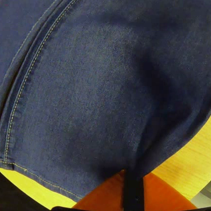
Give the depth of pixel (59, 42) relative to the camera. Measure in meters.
0.120

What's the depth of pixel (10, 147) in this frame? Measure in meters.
0.135

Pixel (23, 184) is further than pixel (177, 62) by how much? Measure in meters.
0.048

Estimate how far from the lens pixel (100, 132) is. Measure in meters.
0.116

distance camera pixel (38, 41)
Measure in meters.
0.124

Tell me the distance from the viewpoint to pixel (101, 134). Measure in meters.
0.117

